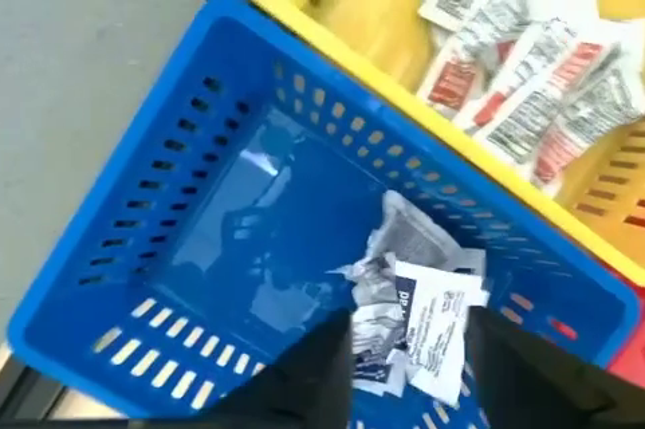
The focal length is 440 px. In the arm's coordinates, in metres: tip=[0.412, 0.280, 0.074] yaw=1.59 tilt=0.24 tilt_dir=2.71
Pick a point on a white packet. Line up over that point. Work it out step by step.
White packet: at (507, 136)
Spot straight below the gripper: (379, 279)
Error right in the picture ≈ 0.046 m
Error up in the picture ≈ 0.052 m
Picture right, in the arm's axes = (cos(yaw), sin(yaw)) = (cos(1.59), sin(1.59)) = (-0.019, 1.000)
Picture up, in the arm's axes = (-sin(yaw), cos(yaw)) = (-1.000, -0.019)
Move = error right * picture right + error up * picture up = 0.046 * (-0.019, 1.000) + 0.052 * (-1.000, -0.019) = (-0.053, 0.045) m
Goal = tip + move = (0.412, 0.280) + (-0.053, 0.045) = (0.359, 0.325) m
Length of the move = sqrt((-0.053)^2 + 0.045^2) = 0.070 m
Lined up before moving (within 0.02 m)? 0.070 >= 0.02, so no
